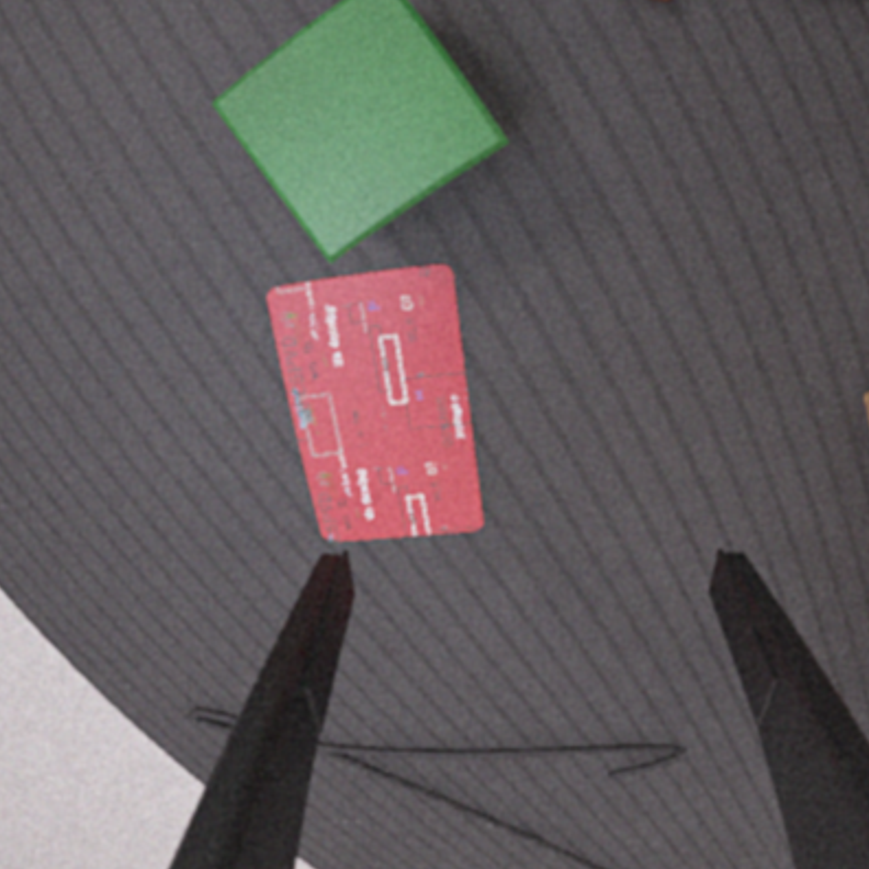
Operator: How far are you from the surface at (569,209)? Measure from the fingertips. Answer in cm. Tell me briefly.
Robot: 9.8 centimeters.
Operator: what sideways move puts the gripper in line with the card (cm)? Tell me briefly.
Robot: I'd say 4.3 centimeters to the left.
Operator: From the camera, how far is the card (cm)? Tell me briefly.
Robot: Maybe 19.8 centimeters.
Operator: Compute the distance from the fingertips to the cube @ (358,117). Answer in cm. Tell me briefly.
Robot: I estimate 10.4 centimeters.
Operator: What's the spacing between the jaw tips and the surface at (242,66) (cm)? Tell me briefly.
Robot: 15.5 centimeters, roughly.
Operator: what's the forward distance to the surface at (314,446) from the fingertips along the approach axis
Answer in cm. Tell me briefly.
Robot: Estimated 6.6 centimeters.
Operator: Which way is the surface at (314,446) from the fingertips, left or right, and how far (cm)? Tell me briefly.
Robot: Probably 6.5 centimeters to the left.
